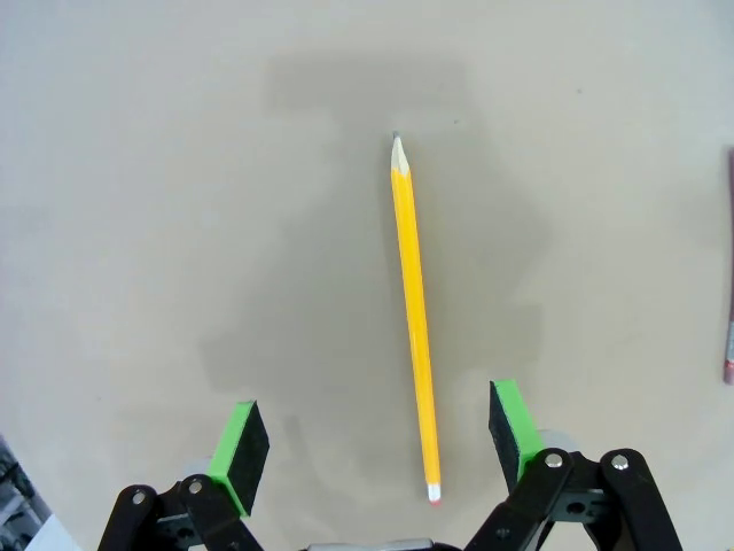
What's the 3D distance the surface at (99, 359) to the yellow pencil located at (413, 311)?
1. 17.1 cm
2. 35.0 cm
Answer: 1. 17.1 cm
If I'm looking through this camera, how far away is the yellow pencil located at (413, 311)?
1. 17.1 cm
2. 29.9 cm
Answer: 1. 17.1 cm
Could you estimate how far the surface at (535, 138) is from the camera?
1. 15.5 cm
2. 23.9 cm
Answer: 1. 15.5 cm
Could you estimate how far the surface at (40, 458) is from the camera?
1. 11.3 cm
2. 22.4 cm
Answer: 2. 22.4 cm
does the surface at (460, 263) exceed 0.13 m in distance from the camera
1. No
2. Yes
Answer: 2. Yes
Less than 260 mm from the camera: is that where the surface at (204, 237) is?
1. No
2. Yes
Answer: 2. Yes
